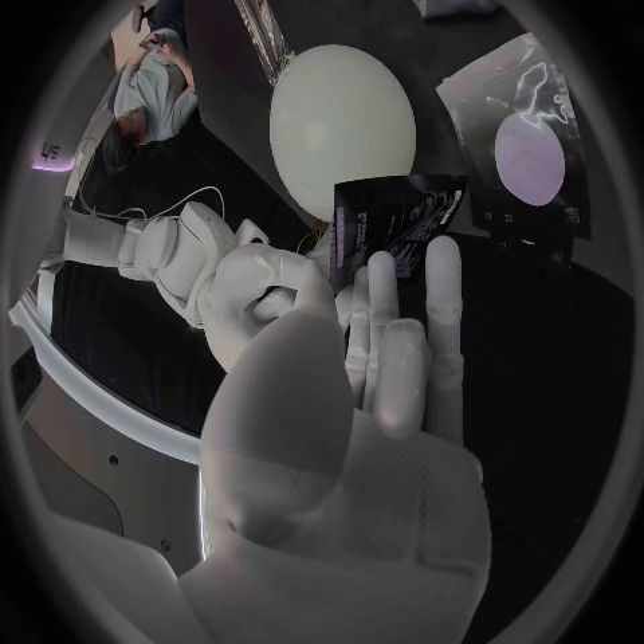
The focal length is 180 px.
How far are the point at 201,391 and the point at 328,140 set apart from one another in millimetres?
1549

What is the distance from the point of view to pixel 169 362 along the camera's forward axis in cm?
102.2

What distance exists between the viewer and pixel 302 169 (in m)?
0.14

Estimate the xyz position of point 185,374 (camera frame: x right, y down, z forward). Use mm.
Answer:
(-1036, 317, 1104)

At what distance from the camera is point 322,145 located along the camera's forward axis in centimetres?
11.9

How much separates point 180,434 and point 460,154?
77.74 inches

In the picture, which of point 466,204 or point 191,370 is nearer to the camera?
point 466,204

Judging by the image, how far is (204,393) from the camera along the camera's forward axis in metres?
1.21

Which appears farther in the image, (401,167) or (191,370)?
(191,370)

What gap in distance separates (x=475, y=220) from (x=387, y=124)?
0.640ft

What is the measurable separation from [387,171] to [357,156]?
0.097 feet

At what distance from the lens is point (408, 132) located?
0.382 feet

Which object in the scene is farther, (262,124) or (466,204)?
(262,124)

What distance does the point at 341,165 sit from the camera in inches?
5.03

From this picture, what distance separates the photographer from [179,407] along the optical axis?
1.14m

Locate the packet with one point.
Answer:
(393, 222)

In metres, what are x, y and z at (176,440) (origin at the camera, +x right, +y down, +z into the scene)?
(-1.225, 0.789, 1.081)

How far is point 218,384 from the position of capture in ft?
4.06
